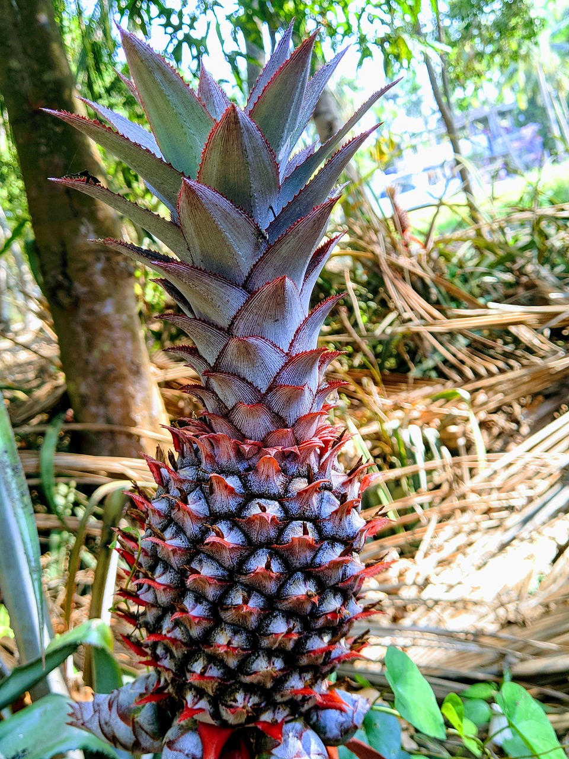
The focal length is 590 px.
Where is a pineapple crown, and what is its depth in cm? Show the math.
Location: (237, 230)
Edges: (203, 69), (279, 442)
Size in pixels = sqrt((279 - 203)^2 + (442 - 69)^2) = 381 px
Real size: about 16.9 cm
Depth = focal length * real size / size in pixels = 590 * 16.9 / 381 = 26.2 cm
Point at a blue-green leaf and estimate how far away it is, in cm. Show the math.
Location: (414, 694)
Edges: (387, 648), (441, 739)
Size in pixels = sqrt((441 - 387)^2 + (739 - 648)^2) = 106 px
Real size: about 5.1 cm
Depth = focal length * real size / size in pixels = 590 * 5.1 / 106 = 28.4 cm
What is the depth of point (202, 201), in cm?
23.9
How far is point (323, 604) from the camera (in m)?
0.244
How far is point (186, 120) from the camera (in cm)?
26.4
